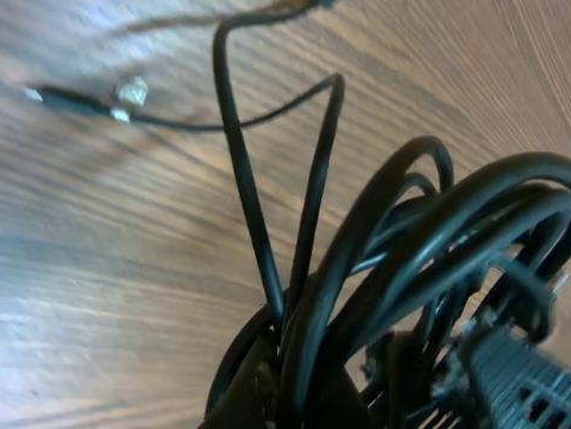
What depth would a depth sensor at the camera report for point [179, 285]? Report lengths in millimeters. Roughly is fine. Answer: 234
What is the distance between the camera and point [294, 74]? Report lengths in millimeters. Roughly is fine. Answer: 227
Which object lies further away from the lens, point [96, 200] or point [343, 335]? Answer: point [96, 200]
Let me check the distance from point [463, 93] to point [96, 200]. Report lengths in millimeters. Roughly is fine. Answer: 286
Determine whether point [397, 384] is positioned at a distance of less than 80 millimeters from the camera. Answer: No.
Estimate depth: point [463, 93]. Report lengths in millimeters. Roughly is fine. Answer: 316
